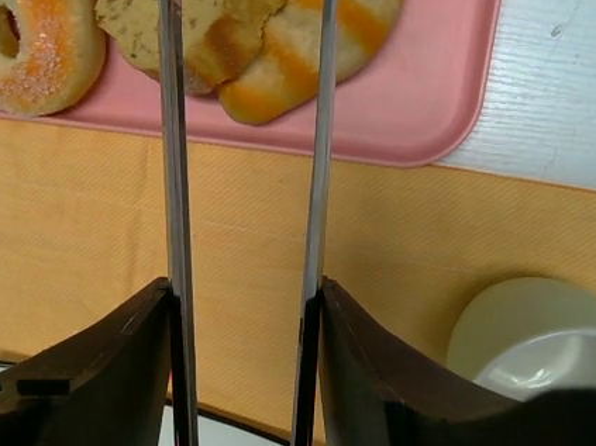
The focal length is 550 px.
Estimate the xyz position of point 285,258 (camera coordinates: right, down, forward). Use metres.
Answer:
(-0.007, 0.018, 0.288)

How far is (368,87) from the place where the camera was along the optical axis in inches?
10.59

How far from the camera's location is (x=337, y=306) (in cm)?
12.1

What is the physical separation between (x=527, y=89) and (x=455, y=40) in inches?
1.57

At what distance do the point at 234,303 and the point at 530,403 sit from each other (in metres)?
0.266

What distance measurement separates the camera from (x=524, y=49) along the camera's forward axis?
0.839ft

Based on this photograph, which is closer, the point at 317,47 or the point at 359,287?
the point at 317,47

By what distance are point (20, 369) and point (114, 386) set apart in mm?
15

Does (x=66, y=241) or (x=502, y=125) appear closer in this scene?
(x=502, y=125)

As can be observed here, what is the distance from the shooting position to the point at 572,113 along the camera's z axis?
0.841 ft

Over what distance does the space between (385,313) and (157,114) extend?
6.21 inches

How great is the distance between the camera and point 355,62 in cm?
24.5

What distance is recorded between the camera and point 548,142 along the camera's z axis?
260 millimetres

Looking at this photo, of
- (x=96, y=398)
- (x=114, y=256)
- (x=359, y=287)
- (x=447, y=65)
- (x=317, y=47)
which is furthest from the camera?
(x=114, y=256)

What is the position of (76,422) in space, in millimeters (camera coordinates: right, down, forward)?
(-30, 27, 71)

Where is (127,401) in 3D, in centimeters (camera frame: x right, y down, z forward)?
(-3.1, 3.2, 9.7)

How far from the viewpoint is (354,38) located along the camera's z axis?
237mm

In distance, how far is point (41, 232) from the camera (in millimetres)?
314

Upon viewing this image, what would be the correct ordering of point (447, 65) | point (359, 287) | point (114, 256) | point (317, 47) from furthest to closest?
1. point (114, 256)
2. point (359, 287)
3. point (447, 65)
4. point (317, 47)

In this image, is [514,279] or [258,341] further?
[258,341]

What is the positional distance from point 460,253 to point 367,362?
0.637ft

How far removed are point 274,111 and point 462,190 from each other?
9.7 centimetres

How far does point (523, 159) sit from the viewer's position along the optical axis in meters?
0.263
